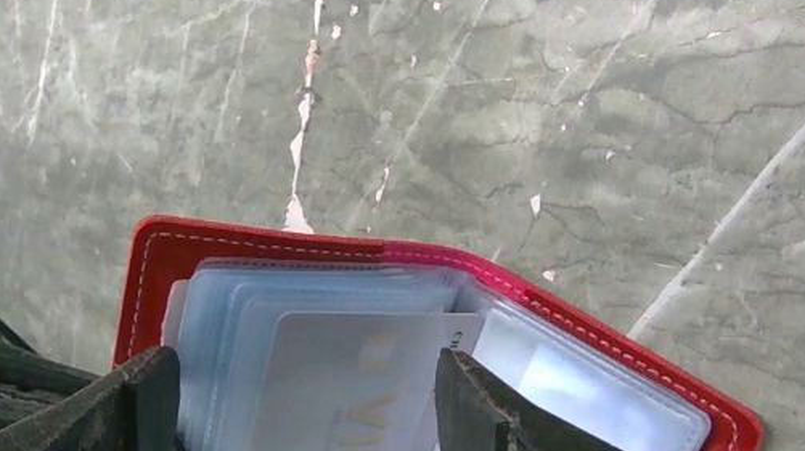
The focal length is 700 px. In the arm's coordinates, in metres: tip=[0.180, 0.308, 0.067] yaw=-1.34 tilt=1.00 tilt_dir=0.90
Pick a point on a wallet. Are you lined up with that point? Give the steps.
Wallet: pixel (307, 323)
Going straight down, the gripper lands at: (350, 356)
Error right in the image ≈ -0.003 m
Error up in the image ≈ 0.008 m
Image right, in the arm's axes = (cos(yaw), sin(yaw)) = (cos(-1.34), sin(-1.34)) = (0.229, -0.973)
Image up, in the arm's axes = (-sin(yaw), cos(yaw)) = (0.973, 0.229)
Move = error right × image right + error up × image up = -0.003 × (0.229, -0.973) + 0.008 × (0.973, 0.229) = (0.007, 0.005) m
New position = tip + move = (0.180, 0.308) + (0.007, 0.005) = (0.187, 0.313) m
Length of the move = √(0.007² + 0.005²) = 0.009 m
Lined up (within 0.02 m)? 0.009 < 0.02, so yes
